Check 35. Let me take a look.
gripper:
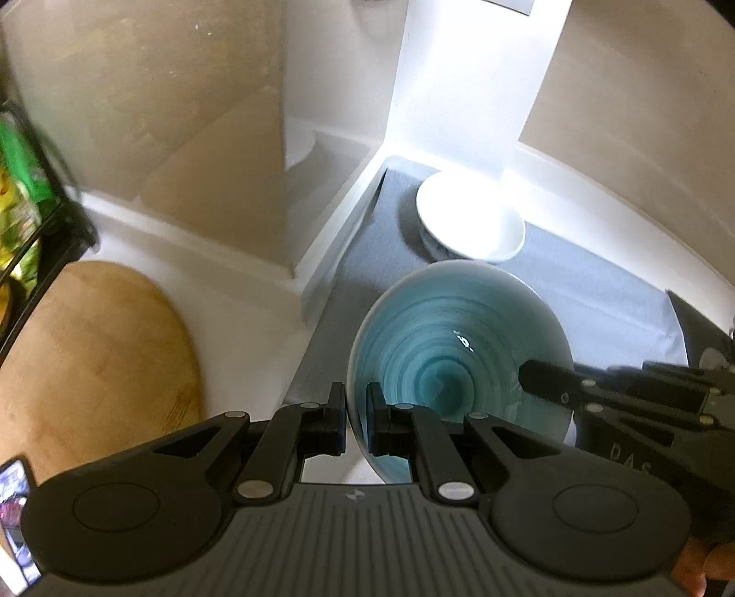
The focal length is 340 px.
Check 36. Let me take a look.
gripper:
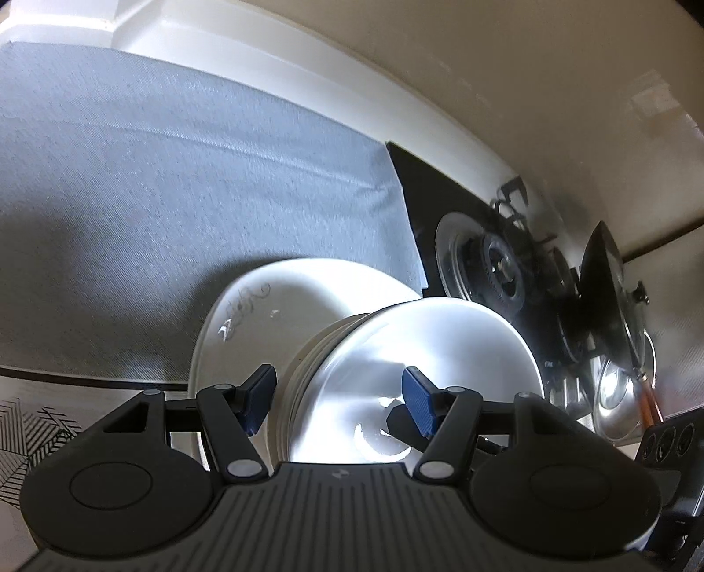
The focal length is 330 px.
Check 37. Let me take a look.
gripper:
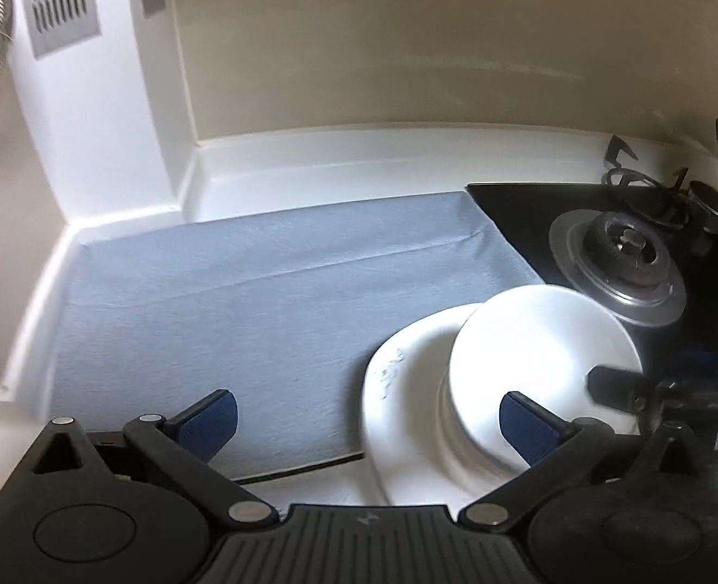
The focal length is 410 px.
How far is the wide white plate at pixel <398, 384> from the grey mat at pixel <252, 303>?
6.7 inches
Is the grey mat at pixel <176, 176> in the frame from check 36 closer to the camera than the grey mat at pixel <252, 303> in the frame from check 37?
yes
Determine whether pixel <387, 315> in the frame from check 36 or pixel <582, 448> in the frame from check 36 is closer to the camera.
pixel <582, 448> in the frame from check 36
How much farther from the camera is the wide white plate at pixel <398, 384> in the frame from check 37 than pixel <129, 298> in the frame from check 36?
4.1 inches
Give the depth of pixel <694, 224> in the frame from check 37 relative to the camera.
19.6 inches
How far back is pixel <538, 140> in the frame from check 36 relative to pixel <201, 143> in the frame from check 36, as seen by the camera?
9.8 inches
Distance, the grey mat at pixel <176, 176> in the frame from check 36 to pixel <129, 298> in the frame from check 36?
4.1 inches
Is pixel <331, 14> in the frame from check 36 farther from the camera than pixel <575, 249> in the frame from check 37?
no
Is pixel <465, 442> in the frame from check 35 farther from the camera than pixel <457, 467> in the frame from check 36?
yes
